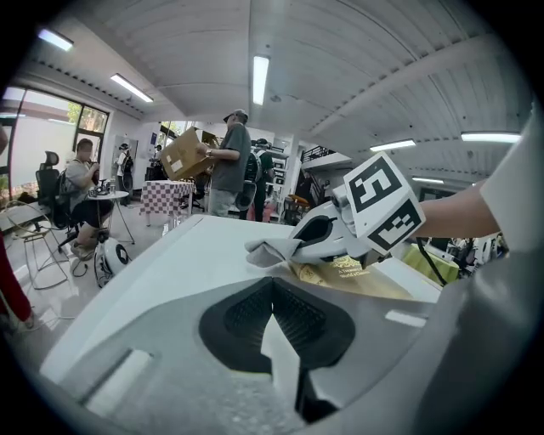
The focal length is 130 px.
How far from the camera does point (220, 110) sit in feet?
9.93

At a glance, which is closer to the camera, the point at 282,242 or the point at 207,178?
the point at 282,242

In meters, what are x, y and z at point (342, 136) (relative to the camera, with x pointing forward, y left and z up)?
(3.325, -2.200, 2.460)

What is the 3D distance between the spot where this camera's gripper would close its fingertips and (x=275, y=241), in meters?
0.08

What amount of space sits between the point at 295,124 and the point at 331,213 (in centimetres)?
432.8

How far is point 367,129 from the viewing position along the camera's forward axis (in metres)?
2.53

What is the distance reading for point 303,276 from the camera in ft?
0.67

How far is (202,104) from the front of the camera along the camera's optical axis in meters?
2.62

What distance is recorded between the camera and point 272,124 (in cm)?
358.8

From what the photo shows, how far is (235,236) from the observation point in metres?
0.39

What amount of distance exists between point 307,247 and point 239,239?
253 mm

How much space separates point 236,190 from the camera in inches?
47.13

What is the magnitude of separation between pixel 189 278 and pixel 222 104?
13.772 ft

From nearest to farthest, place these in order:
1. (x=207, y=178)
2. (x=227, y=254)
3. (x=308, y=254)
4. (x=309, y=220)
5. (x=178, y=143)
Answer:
1. (x=308, y=254)
2. (x=309, y=220)
3. (x=227, y=254)
4. (x=178, y=143)
5. (x=207, y=178)

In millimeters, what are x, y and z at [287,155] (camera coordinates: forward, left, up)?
(3707, -478, 1853)

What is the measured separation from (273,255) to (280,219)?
369.4 cm

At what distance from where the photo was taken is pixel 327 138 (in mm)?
3790

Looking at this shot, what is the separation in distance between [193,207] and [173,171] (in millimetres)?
2711

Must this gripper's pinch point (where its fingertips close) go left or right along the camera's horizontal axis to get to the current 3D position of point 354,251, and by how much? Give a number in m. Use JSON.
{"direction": "right", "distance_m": 0.091}

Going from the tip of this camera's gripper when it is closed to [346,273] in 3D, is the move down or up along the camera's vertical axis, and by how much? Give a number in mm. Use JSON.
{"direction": "down", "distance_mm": 55}

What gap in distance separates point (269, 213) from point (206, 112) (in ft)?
12.21

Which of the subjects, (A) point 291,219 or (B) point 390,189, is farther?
(A) point 291,219

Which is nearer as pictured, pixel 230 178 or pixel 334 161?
pixel 230 178

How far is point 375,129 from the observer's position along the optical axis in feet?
7.83

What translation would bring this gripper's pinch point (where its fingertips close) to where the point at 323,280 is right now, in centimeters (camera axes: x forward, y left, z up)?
(7.4, -7.4, -5.1)

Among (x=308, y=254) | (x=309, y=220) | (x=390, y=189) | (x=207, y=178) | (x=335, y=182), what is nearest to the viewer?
(x=390, y=189)

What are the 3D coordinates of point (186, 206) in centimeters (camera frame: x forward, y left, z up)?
(337.1, 251.4, 25.0)
